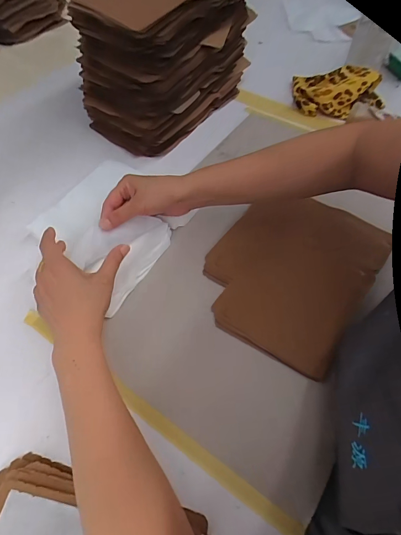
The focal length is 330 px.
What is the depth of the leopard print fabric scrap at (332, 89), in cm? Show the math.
Edge pixels: (292, 98), (381, 79)
Actual size: about 17.1 cm
Size in pixels = sqrt((381 - 292)^2 + (98 - 79)^2) = 91 px
Depth = focal length * actual size / size in pixels = 330 * 17.1 / 91 = 62.0 cm
